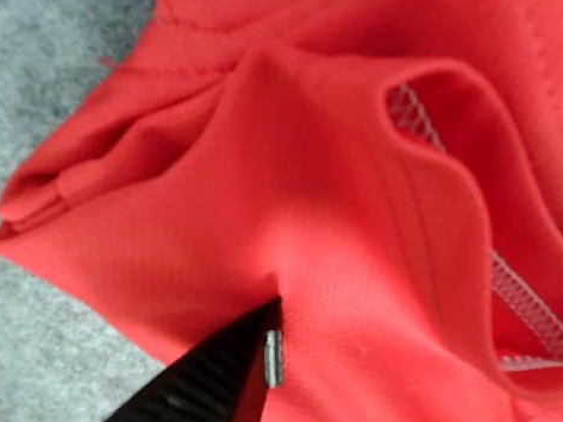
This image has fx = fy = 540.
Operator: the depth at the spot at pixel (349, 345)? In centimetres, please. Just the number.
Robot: 11.7
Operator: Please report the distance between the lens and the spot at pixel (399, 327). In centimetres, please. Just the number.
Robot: 11.5
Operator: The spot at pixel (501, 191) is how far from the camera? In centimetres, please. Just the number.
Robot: 10.9
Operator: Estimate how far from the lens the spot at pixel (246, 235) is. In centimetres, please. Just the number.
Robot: 11.1
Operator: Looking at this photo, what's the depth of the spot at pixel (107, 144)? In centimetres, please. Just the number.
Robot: 10.7
